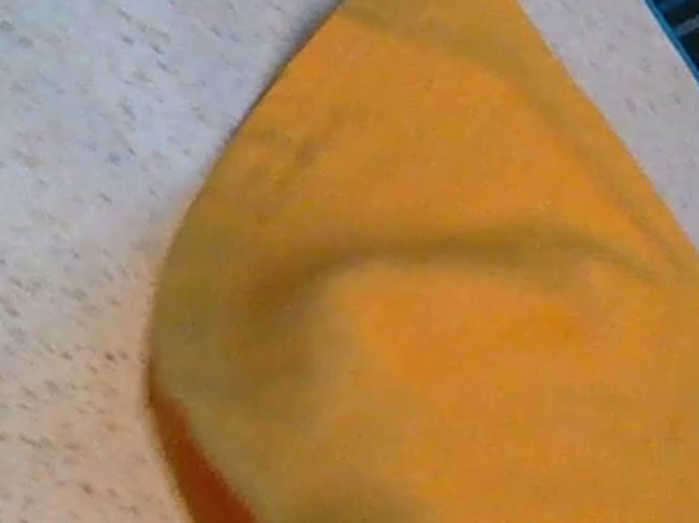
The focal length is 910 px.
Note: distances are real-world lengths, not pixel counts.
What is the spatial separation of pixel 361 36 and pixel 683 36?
0.263m

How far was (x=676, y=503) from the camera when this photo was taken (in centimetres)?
45.6

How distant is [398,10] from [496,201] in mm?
93

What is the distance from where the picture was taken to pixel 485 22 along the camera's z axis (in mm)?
436

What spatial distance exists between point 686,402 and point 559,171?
0.144m

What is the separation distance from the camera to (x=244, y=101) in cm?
34.9

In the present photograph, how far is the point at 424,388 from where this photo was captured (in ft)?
1.190

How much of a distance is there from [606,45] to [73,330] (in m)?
0.332

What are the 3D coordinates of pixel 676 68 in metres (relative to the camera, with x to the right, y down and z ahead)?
(0.187, -0.109, 0.532)

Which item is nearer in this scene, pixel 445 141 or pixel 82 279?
pixel 82 279

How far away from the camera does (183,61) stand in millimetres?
337

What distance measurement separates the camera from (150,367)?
0.305 metres

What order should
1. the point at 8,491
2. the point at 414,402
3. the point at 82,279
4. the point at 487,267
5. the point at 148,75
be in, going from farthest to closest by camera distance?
the point at 487,267
the point at 414,402
the point at 148,75
the point at 82,279
the point at 8,491

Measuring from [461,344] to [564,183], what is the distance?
0.110m

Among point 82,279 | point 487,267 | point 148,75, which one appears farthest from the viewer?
point 487,267

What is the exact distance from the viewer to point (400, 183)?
0.385 meters

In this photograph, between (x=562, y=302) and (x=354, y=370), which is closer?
(x=354, y=370)

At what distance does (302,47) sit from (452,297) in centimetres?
11.6

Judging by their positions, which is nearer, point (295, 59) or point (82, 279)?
point (82, 279)

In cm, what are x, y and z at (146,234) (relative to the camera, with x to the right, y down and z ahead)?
(-6.9, -0.9, 31.4)

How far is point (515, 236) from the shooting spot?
1.360 feet

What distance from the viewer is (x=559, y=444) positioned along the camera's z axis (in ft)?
1.337

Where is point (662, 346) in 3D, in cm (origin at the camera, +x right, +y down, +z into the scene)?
(16.2, 4.4, 46.7)
